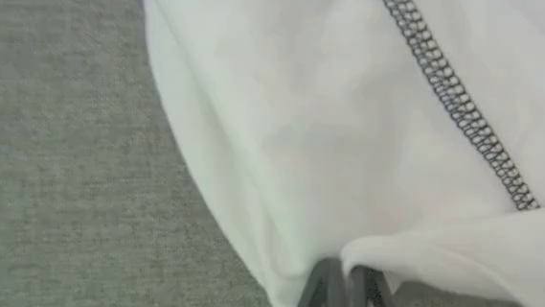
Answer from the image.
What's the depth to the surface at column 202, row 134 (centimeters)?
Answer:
~12.0 cm
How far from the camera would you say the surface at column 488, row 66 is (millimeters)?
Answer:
~130 mm
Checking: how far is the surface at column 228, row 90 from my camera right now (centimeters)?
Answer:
~11.4 cm
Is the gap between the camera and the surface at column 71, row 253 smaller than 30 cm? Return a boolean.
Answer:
True
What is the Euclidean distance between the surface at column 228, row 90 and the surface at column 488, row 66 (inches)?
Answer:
~2.9 in
